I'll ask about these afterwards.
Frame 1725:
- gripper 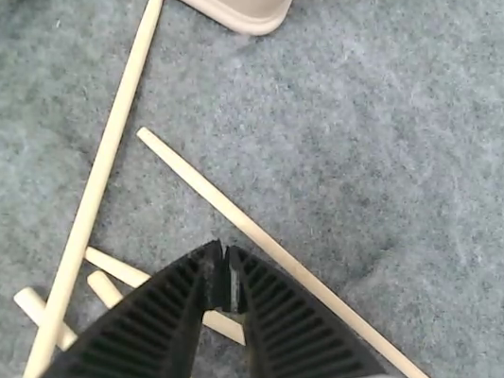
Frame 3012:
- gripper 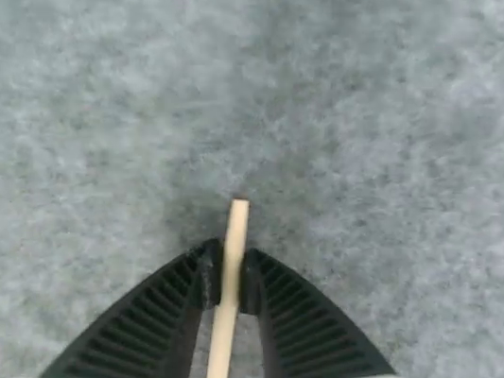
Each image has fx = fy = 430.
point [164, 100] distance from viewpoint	11.1 cm.
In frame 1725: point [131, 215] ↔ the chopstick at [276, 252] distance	5.5 cm.
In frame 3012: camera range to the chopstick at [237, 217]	11.4 cm.
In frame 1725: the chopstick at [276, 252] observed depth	16.3 cm.
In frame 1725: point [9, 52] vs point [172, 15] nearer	Point [9, 52].
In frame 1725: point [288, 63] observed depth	18.3 cm.
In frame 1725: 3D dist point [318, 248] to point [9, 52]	13.2 cm.
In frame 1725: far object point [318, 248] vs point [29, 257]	Point [318, 248].
